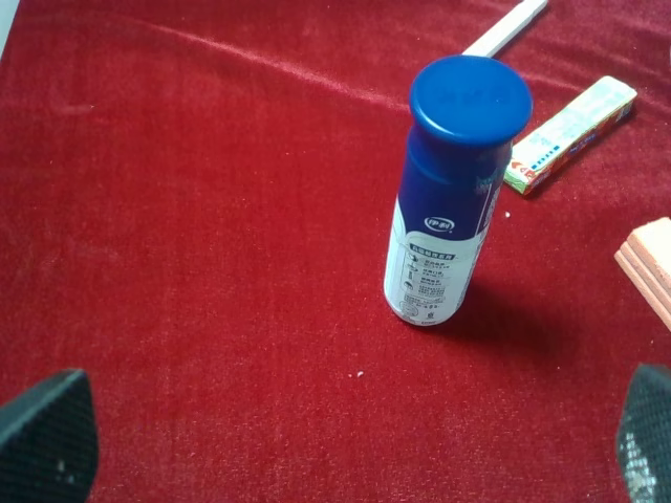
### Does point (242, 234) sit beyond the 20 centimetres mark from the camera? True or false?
true

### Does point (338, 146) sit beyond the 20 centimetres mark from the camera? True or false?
true

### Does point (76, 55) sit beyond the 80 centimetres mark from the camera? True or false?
false

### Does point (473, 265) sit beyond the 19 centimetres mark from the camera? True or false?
true

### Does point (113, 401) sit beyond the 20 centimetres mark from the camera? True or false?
true

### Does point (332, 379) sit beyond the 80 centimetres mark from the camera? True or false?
false

